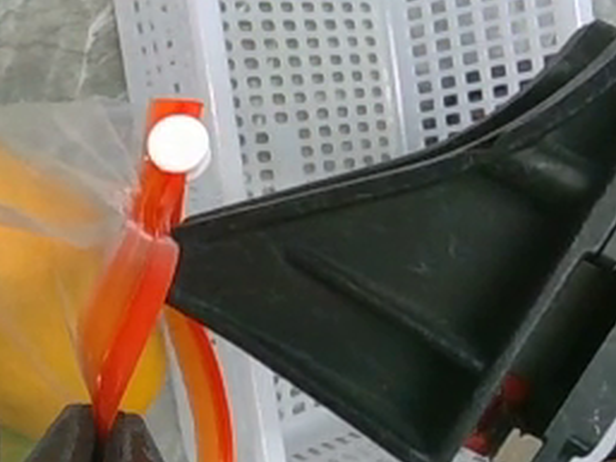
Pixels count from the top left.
**Guess how far the spot at (600,175) is from the lens. Tell me briefly.**
Somewhere near 7.4 inches.

**Guess how far the spot at (32,10) is from the lens. Tell me briefly.**
Somewhere near 16.0 inches.

**Guess how far the spot at (298,214) is from the lens. Tell me briefly.**
Somewhere near 7.9 inches.

**Guess how far the spot at (480,22) is from the lens. Tell me briefly.**
Somewhere near 21.2 inches.

